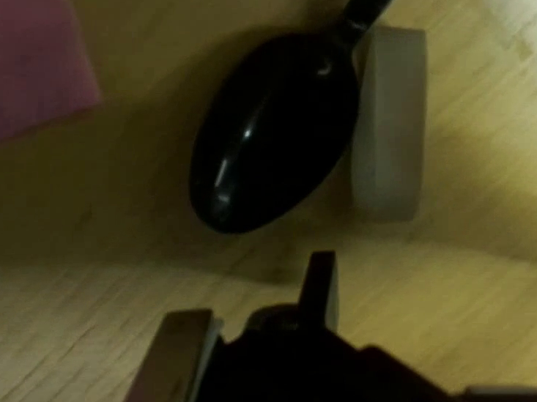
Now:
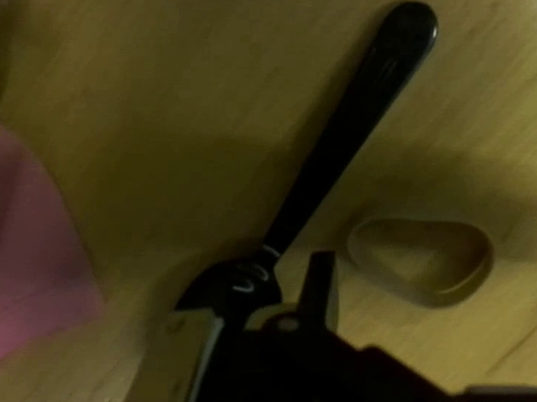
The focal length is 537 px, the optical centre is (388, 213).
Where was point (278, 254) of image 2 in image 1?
[358, 30]
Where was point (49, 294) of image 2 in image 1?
[16, 78]
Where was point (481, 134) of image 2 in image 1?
out of view
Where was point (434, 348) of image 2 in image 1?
[526, 172]
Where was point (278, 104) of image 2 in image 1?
out of view
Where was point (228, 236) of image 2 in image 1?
[284, 7]
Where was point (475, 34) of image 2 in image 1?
out of view
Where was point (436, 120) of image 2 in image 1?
out of view
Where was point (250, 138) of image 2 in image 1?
out of view
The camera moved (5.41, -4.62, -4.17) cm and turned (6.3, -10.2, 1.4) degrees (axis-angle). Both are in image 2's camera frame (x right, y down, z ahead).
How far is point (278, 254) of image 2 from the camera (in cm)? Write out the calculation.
Same point in image 1: (358, 30)
Lens distortion: small
Corrected for the turn = (358, 30) rotated by (-6.3, 10.2, -1.4) degrees = (450, 93)
Disparity in x = 450 - 278 = 172 px
Pixels from centre = 450 - 388 = 62 px
Depth = (focal length * move right - pixels from centre * move ahead) / disparity = (537 * 5.41 - 62 * (-4.17)) / 172 = (2905.17 - (-258.54)) / 172 = 3163.71 / 172 = 18.4 cm
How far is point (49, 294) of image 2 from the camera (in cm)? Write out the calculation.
Same point in image 1: (16, 78)
Lens distortion: small
Corrected for the turn = (16, 78) rotated by (-6.3, 10.2, -1.4) degrees = (146, 156)
Disparity in y = 156 - 294 = -138 px
Pixels from centre = 156 - 213 = -57 px
Depth = (focal length * move down - pixels from centre * move ahead) / disparity = (537 * (-4.62) - (-57) * (-4.17)) / (-138) = (-2480.94 - 237.69) / (-138) = -2718.63 / (-138) = 19.7 cm
